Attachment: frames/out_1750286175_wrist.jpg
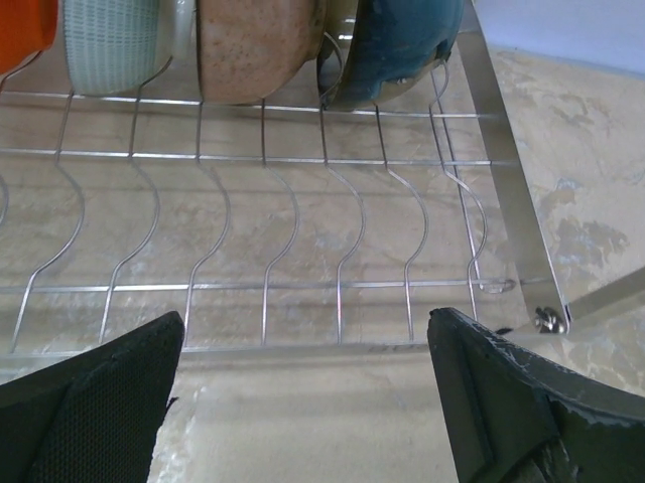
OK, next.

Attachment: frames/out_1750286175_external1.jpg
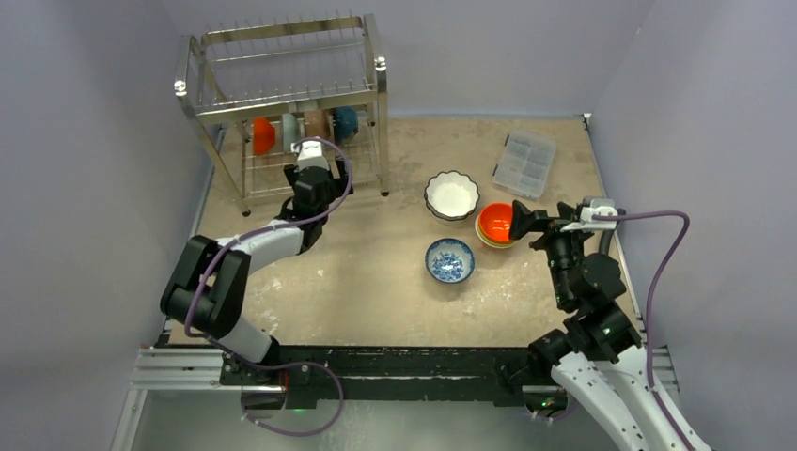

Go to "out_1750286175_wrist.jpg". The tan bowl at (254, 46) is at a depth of 211mm.
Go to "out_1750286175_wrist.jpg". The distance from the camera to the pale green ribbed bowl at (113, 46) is 222mm.
